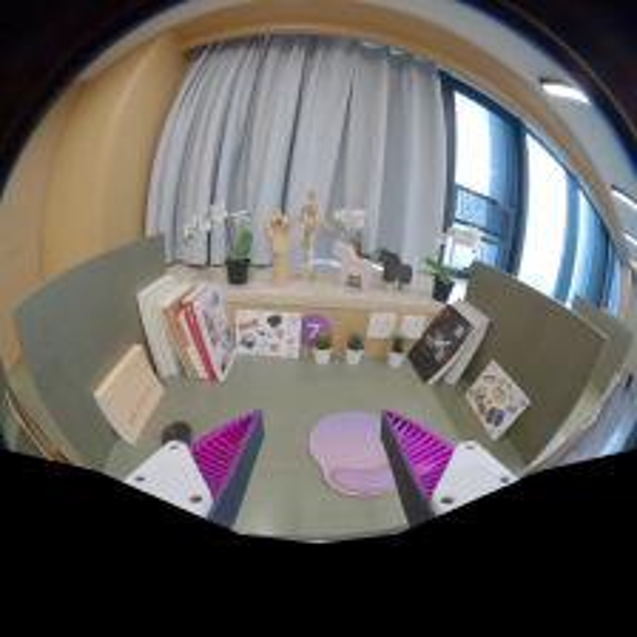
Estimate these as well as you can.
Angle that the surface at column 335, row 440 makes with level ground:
1°
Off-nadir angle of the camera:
65°
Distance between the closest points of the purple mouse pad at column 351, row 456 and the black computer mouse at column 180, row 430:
11 inches
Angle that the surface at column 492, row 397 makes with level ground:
69°
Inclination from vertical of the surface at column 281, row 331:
11°
